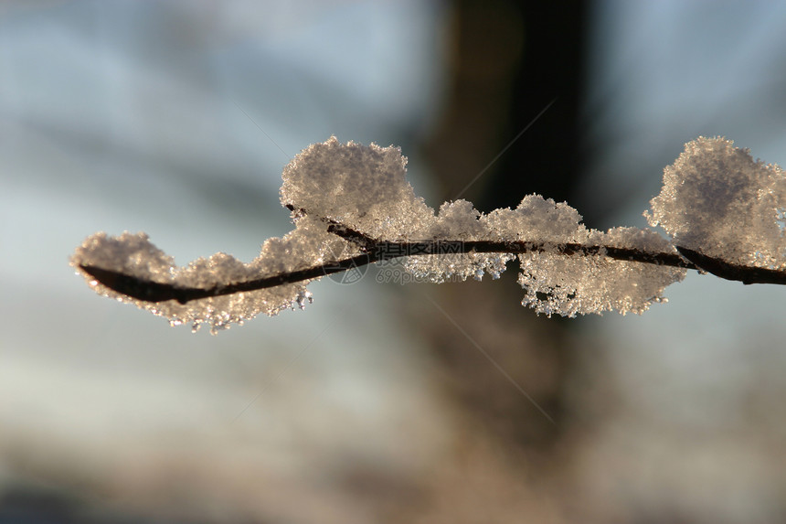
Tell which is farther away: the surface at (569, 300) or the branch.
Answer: The surface at (569, 300).
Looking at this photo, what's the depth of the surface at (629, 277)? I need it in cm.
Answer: Close to 9.9 cm.
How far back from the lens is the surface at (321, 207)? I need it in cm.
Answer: Close to 9.5 cm.
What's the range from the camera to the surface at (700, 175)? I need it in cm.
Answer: 10.0 cm, roughly.
